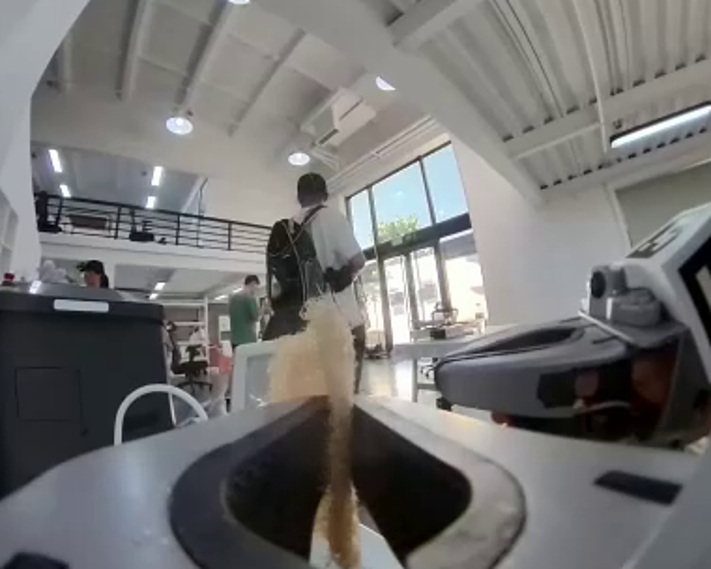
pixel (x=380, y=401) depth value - 0.104 m
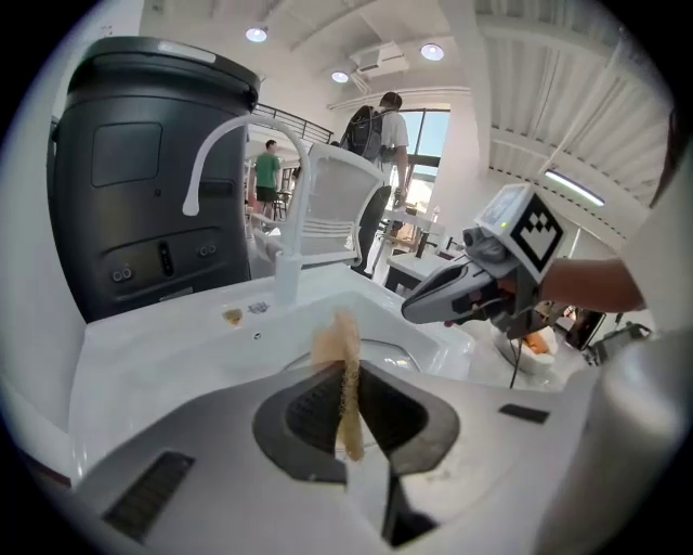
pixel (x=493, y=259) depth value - 0.126 m
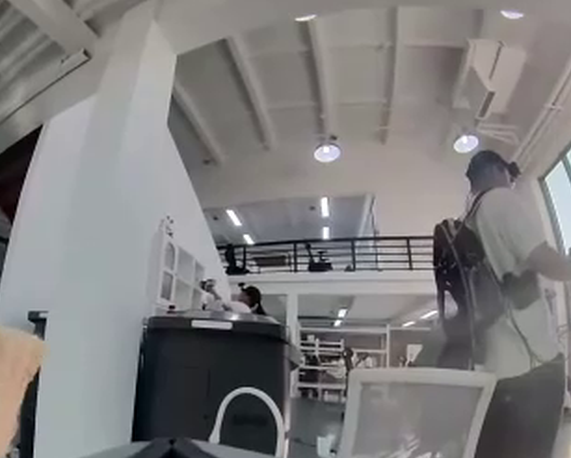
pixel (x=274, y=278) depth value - 6.186 m
